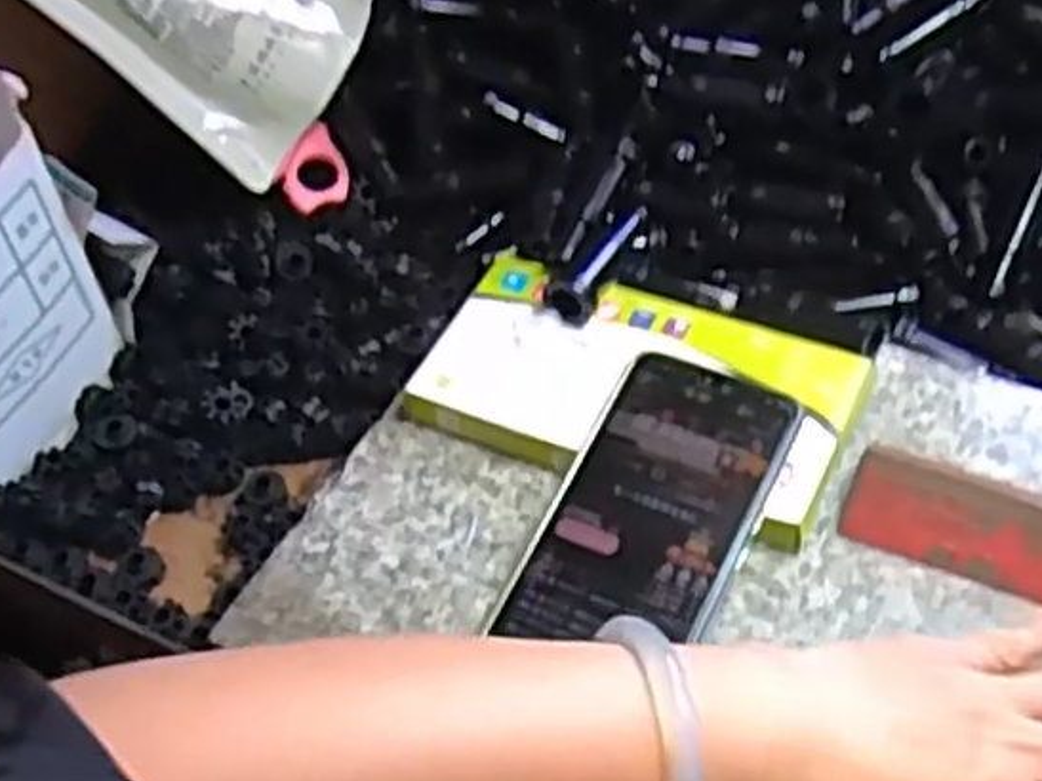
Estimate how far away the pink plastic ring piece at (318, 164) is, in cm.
61.1
